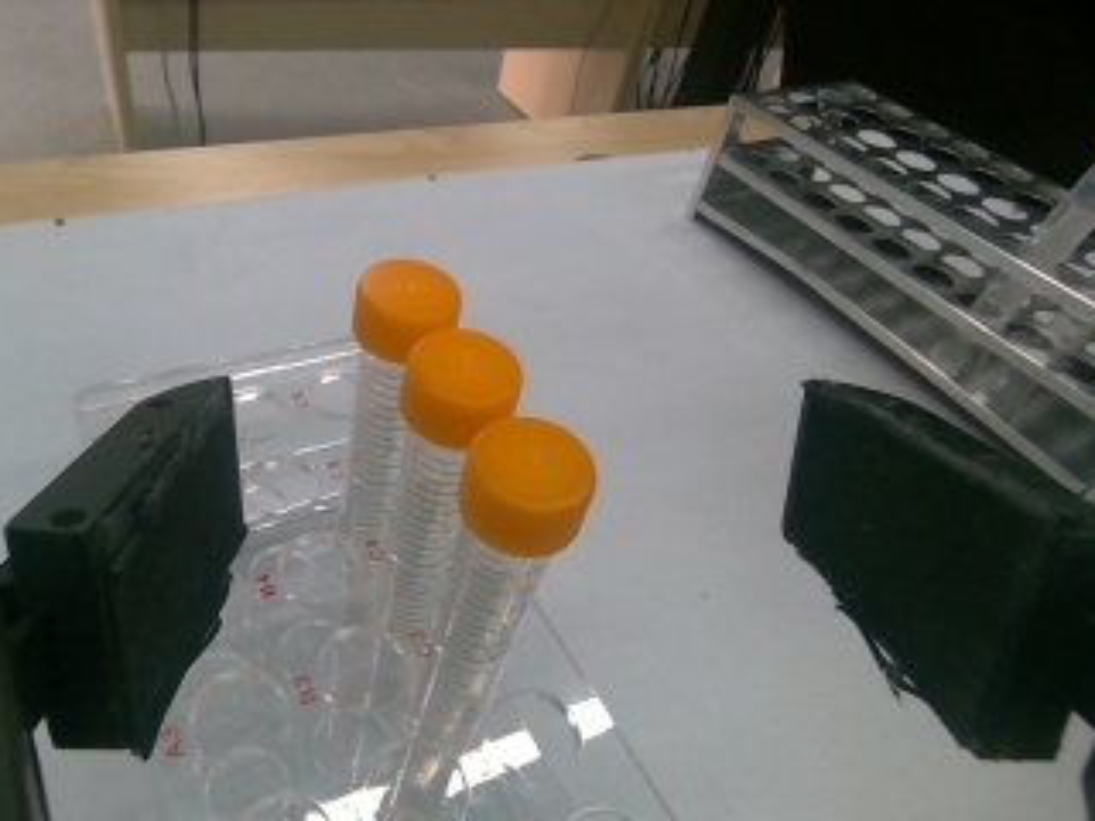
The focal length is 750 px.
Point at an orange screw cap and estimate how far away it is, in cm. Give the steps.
Location: (532, 477)
Edge pixels: (501, 547), (550, 426)
Apparent size = √((550 − 501)² + (547 − 426)²) = 131 px
Actual size ≈ 2.1 cm
Depth = focal length × actual size / apparent size = 750 × 2.1 / 131 = 12.0 cm
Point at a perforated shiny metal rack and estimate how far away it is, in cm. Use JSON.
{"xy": [864, 230], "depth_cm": 36.9}
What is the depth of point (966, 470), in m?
0.076
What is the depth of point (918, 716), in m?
0.228
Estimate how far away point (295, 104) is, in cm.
205.4
